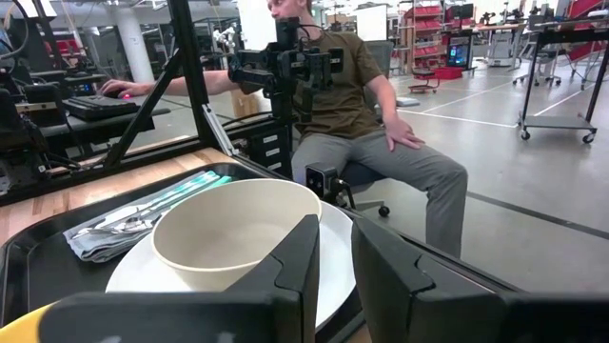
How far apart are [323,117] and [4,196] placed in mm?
831

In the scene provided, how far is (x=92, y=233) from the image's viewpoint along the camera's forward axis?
41.3 cm

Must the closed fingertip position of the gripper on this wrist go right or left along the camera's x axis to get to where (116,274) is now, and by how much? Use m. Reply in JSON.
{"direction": "left", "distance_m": 0.196}

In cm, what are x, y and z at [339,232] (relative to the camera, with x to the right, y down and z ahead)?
(3.8, 6.9, 36.3)

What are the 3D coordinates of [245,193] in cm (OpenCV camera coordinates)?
(-7.9, 2.5, 39.7)

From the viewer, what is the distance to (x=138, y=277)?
12.16 inches

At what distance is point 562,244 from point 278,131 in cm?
139.9

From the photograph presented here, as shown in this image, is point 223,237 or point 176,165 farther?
point 176,165

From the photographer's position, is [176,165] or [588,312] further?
[176,165]

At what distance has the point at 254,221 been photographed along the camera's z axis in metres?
0.402

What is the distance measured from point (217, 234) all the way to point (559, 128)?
9.966 feet

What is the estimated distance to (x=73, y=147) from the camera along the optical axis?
79.8 centimetres

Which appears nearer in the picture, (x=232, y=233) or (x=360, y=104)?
(x=232, y=233)

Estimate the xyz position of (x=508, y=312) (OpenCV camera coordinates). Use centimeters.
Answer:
(2.3, 1.6, 3.5)

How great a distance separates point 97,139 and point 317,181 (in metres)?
0.694

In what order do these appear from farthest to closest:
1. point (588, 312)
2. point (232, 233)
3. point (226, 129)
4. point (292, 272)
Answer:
point (226, 129) → point (232, 233) → point (292, 272) → point (588, 312)

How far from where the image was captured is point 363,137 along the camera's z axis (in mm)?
1062

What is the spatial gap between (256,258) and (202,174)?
271 millimetres

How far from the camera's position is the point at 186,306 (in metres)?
0.035

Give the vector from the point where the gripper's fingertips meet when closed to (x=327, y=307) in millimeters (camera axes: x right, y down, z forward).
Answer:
(8, 97, 158)

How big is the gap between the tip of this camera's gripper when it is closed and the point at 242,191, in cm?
30.1

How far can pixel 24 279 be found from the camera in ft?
1.100

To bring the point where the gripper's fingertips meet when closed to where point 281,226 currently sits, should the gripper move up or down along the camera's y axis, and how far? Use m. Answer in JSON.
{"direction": "down", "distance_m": 0.046}

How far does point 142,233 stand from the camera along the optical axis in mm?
407

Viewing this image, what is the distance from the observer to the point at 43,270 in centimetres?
35.9

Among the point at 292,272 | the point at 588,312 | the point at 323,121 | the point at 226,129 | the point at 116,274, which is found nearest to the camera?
the point at 588,312
